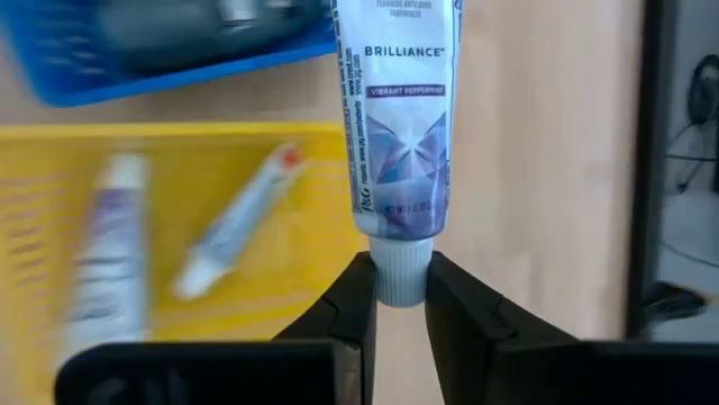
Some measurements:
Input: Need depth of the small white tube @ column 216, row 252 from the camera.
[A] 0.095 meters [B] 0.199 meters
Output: [B]
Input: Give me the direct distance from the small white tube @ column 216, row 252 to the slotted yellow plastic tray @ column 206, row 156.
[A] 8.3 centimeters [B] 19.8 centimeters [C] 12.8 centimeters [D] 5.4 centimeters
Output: [D]
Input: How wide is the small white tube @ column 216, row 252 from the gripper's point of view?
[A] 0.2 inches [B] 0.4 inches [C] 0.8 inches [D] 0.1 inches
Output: [C]
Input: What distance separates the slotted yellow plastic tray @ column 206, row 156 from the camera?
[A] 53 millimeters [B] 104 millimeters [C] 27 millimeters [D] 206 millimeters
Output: [D]
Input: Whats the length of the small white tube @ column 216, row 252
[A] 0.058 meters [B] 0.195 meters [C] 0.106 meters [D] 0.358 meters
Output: [C]
